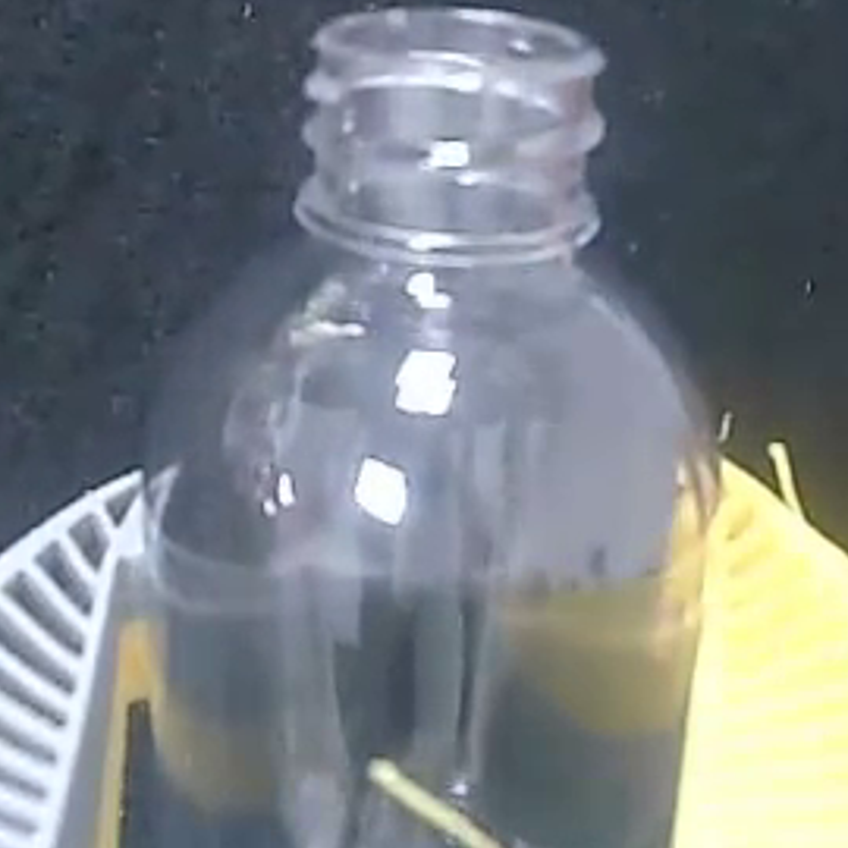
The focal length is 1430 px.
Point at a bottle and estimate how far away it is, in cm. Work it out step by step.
Pixel: (409, 664)
Edge pixels: (149, 544), (701, 544)
Apparent size = 701 - 149 = 552 px
Physical size ~ 4.3 cm
Distance from the camera = focal length * physical size / apparent size = 1430 * 4.3 / 552 = 11.1 cm
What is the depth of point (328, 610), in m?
0.102
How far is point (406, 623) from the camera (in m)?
0.101
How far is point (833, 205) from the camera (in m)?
0.203
